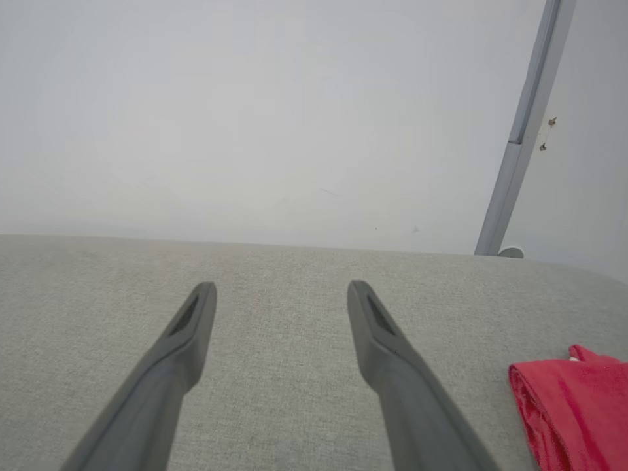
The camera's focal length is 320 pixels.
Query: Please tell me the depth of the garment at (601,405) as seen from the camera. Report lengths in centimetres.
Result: About 20.2 cm.
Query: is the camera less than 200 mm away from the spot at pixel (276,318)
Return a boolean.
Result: False
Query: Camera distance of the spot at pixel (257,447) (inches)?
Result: About 7.5 in.
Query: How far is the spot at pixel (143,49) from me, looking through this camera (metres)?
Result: About 0.420 m.
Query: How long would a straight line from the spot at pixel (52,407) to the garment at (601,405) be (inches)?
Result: About 13.7 in.
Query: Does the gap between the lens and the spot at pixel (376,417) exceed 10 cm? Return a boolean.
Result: True
